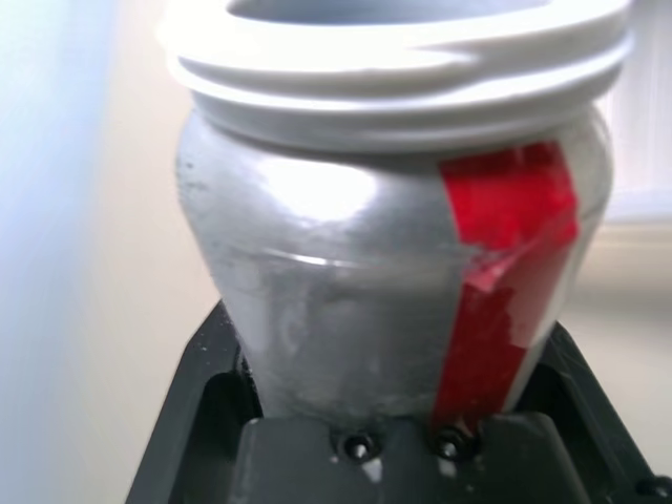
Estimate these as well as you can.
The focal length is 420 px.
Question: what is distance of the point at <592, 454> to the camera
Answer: Approx. 6.5 cm

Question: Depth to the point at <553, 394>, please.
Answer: Approx. 7.6 cm

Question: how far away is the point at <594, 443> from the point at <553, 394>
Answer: Approx. 1.1 cm

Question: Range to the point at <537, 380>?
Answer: Approx. 7.9 cm

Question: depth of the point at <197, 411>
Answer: Approx. 7.2 cm

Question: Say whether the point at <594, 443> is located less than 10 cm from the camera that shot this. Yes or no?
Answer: Yes

